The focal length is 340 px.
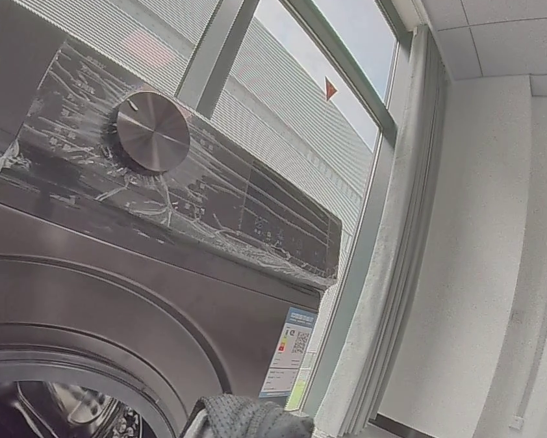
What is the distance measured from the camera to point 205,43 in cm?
110.9

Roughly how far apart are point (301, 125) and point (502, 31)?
1865 millimetres

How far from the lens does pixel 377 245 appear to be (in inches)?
78.73

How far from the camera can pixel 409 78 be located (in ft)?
7.46

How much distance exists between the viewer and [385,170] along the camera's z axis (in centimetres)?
216.8

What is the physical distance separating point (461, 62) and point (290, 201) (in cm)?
294.8

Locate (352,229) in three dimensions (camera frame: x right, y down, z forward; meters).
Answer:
(0.494, 0.065, 2.106)

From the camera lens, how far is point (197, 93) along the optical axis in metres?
1.02

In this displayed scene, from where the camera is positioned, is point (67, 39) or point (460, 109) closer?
point (67, 39)

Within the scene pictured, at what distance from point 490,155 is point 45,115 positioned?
287.6cm

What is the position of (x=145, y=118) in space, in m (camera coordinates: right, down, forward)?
(-0.085, -0.069, 0.213)

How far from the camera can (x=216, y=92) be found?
1049mm

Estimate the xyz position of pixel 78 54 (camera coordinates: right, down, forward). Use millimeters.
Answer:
(-126, -112, 188)

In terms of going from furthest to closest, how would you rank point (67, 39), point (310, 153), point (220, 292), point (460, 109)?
point (460, 109), point (310, 153), point (220, 292), point (67, 39)

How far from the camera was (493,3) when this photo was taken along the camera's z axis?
1875 millimetres

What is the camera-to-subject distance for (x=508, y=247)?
6.982 ft

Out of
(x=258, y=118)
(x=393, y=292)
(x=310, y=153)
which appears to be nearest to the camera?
(x=258, y=118)

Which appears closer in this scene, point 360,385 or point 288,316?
point 288,316

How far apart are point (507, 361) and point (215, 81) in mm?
2462

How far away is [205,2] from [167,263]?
1.27m

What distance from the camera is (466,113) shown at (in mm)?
2565

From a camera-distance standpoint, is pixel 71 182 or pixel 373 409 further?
pixel 373 409

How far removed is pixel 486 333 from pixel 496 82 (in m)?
1.99
